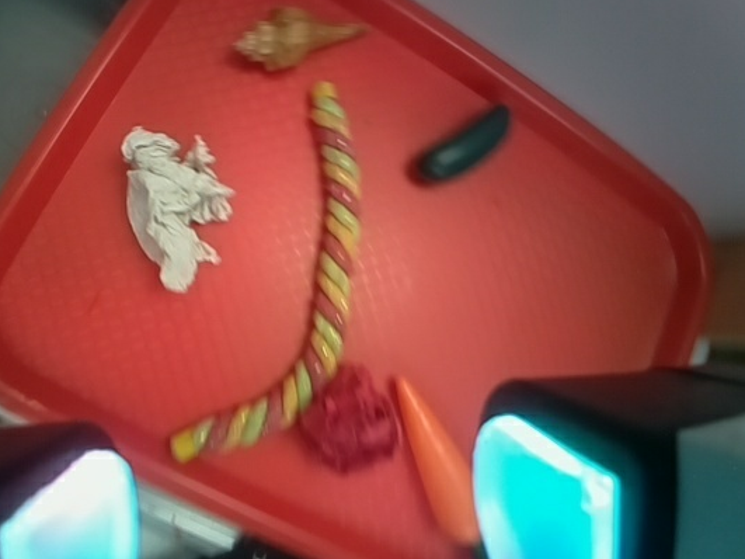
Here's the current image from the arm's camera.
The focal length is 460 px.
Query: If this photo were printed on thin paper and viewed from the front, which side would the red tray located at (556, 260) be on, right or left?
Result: Right
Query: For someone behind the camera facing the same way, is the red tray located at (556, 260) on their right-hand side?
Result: Yes
